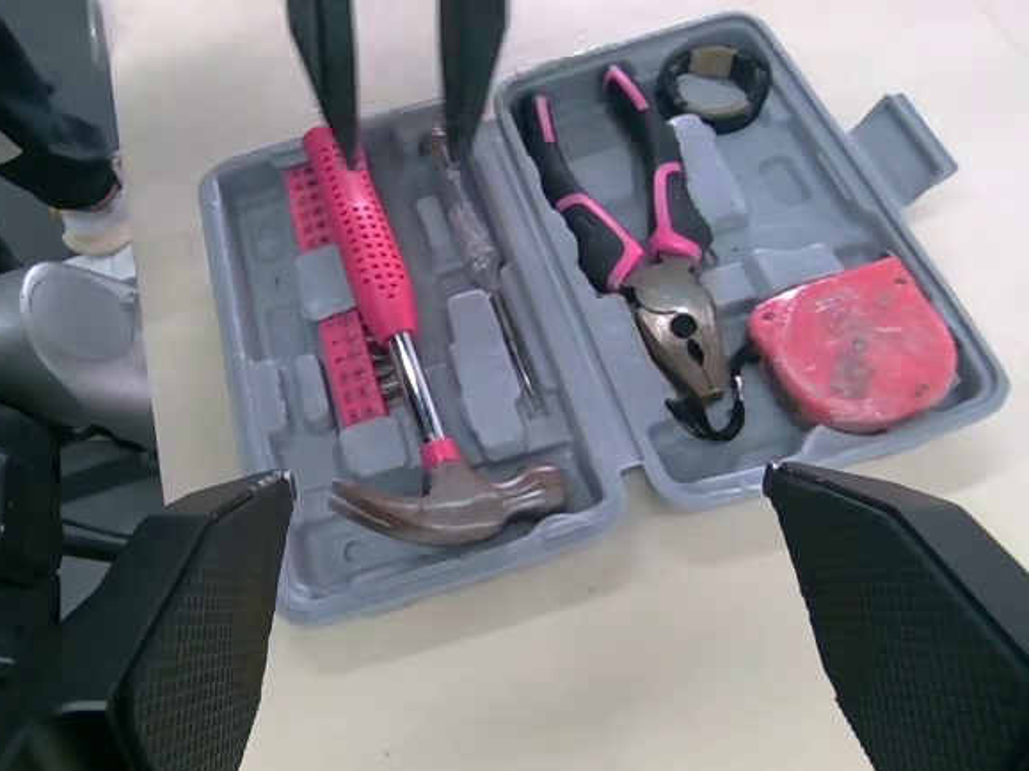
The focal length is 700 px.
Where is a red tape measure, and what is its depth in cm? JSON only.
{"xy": [850, 347], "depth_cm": 22.2}
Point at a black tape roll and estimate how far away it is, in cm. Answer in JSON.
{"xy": [713, 80], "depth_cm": 28.8}
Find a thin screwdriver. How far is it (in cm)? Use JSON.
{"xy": [480, 267], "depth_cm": 25.7}
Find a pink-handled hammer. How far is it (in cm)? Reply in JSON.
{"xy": [382, 267], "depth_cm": 25.0}
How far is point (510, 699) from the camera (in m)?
0.208
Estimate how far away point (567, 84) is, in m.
0.290
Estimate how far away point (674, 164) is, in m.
0.262
